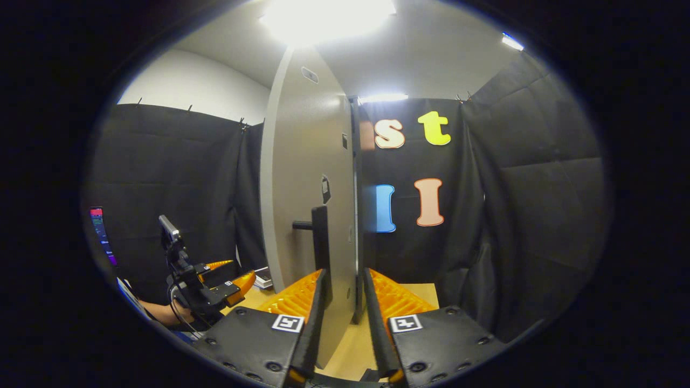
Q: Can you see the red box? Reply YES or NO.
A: NO.
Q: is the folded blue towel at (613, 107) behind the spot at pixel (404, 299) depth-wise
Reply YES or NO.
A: I can't see the folded blue towel here.
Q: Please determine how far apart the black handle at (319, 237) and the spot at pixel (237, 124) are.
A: 6ft.
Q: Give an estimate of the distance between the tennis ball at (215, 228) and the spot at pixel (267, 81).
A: I can't tell, because I don't see any tennis ball.
